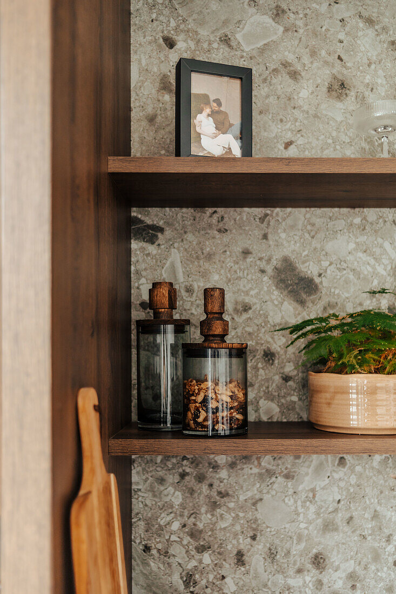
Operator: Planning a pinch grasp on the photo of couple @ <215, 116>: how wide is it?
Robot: 0.08 m
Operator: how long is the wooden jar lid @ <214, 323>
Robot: 0.10 m
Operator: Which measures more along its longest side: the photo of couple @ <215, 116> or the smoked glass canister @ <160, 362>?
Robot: the smoked glass canister
